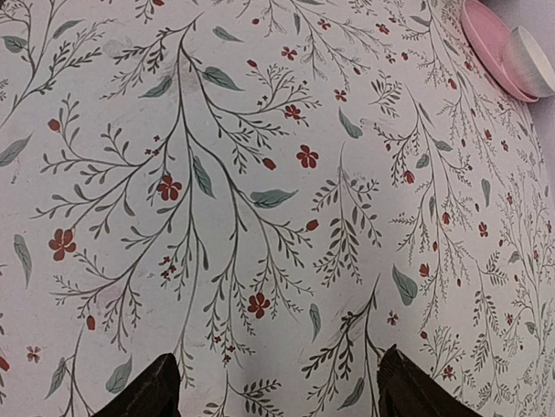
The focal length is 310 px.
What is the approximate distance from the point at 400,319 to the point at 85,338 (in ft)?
0.69

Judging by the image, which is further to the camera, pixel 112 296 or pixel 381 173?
pixel 381 173

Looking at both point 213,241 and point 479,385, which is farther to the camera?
point 479,385

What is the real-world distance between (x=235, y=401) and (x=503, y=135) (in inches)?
16.31

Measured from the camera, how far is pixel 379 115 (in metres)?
0.25

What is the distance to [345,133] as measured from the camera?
230 mm

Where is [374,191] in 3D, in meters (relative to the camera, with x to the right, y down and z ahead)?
(0.073, -0.013, 0.226)

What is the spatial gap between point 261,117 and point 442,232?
0.18 m

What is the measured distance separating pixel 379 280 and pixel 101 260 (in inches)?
7.19

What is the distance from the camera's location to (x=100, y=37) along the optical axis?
183 millimetres

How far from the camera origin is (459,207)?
0.26 m

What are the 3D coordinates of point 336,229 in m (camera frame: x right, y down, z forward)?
(0.040, 0.014, 0.208)

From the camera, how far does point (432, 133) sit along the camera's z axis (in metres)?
0.27

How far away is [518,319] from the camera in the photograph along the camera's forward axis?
26.2 cm

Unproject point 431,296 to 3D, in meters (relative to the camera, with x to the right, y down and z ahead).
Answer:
(0.124, 0.071, 0.224)

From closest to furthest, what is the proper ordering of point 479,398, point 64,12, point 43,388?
point 43,388 → point 64,12 → point 479,398

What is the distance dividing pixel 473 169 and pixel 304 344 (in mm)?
245

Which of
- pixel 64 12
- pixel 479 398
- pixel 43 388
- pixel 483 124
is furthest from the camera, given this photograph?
pixel 483 124

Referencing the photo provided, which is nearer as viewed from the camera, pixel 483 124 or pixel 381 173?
pixel 381 173

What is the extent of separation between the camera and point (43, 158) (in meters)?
0.15

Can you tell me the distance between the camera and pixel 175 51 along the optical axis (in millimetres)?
200

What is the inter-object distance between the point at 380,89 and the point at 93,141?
0.23 meters

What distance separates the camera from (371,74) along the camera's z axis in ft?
0.85
